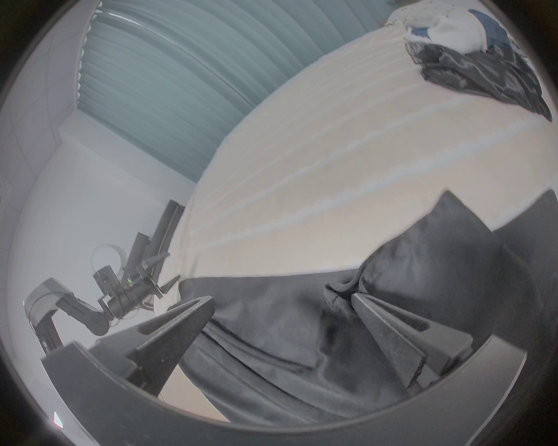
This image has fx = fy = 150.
Input: Please compute the straight-line distance between pixel (349, 263) and pixel (416, 177). Answer in centimeters.
Output: ~10.3 cm.
Input: Need the farther of pixel (164, 332) and pixel (349, 263) from the camera.
Output: Pixel (349, 263).
Input: How far is pixel (365, 207) from where the picture was taken? Answer in centimeters.
Output: ~13.4 cm.
Input: When you look at this picture and think about how far things are from the camera, which would you say is nearer, pixel (192, 279) or pixel (204, 135)?
Output: Pixel (192, 279).
